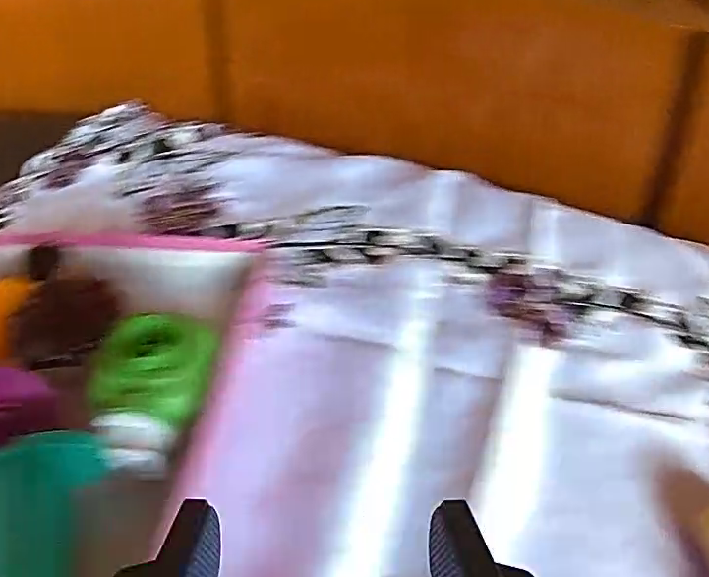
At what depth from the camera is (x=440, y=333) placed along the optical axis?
0.313 metres

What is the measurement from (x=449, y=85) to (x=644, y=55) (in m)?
0.152

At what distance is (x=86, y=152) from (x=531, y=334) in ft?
1.271

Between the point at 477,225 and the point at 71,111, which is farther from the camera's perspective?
the point at 71,111

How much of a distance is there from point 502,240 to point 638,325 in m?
0.102

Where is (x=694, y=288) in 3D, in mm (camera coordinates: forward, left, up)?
(352, -223, 5)

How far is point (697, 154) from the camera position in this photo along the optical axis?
1.314ft

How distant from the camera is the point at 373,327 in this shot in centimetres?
31.4

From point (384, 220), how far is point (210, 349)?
0.567 ft

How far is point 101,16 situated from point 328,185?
312 millimetres

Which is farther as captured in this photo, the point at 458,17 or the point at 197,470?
the point at 458,17

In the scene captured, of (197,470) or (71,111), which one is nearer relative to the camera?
(197,470)

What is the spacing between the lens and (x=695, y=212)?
0.427 metres

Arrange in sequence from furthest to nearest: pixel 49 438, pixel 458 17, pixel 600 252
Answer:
pixel 458 17, pixel 600 252, pixel 49 438

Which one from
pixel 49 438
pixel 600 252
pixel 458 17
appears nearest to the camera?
pixel 49 438

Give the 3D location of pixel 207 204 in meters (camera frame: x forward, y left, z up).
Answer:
(0.401, 0.099, 0.058)

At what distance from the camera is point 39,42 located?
551mm

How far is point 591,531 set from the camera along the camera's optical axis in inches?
8.95

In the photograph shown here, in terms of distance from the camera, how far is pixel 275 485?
0.784ft

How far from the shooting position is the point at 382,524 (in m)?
0.228

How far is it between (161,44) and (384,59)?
0.214 m

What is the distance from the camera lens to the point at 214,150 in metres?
0.465

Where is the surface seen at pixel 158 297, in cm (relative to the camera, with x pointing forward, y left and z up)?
(32.1, 10.7, -0.4)
